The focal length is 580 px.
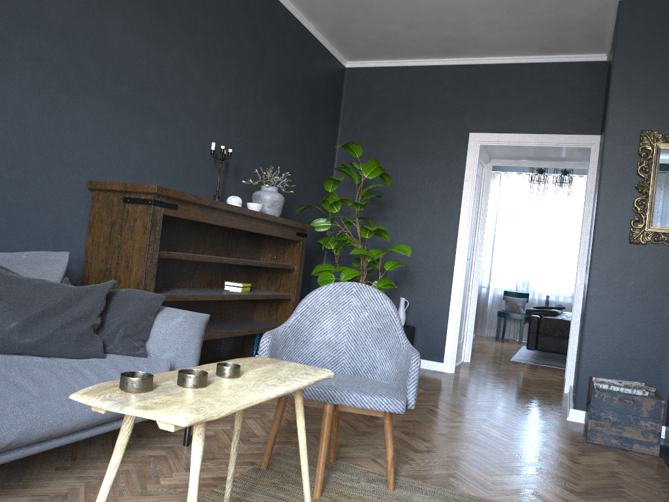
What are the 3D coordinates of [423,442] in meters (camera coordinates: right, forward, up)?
(0.47, 3.06, -0.96)

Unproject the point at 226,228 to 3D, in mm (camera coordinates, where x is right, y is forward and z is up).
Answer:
(-787, 4218, 232)

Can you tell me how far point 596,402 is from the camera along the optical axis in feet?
11.3

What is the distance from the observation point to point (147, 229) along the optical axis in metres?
2.91

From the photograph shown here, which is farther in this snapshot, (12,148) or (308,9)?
(308,9)

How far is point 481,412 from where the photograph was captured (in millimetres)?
3945

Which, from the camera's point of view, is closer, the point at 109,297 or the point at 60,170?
the point at 109,297

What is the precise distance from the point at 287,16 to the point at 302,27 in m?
0.27

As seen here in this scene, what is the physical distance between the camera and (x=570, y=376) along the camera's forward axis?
5052 mm

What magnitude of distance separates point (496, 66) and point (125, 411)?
518 centimetres

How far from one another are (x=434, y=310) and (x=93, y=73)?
368 cm

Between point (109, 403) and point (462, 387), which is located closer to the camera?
point (109, 403)

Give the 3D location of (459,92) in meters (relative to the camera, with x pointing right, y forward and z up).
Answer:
(1.21, 5.59, 1.62)

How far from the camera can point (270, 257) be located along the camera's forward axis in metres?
4.69

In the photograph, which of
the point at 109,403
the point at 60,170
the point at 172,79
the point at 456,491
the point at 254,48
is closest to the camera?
the point at 109,403

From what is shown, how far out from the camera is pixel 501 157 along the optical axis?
6.19 meters

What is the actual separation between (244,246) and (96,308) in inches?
89.8

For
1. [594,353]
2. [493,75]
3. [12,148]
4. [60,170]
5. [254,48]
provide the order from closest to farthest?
[12,148], [60,170], [594,353], [254,48], [493,75]

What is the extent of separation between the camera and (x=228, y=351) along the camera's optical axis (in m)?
4.42

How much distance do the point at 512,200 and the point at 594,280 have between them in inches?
233

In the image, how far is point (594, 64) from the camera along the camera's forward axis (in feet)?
16.9

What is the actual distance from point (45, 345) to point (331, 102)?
14.1ft

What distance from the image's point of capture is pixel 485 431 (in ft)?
11.3
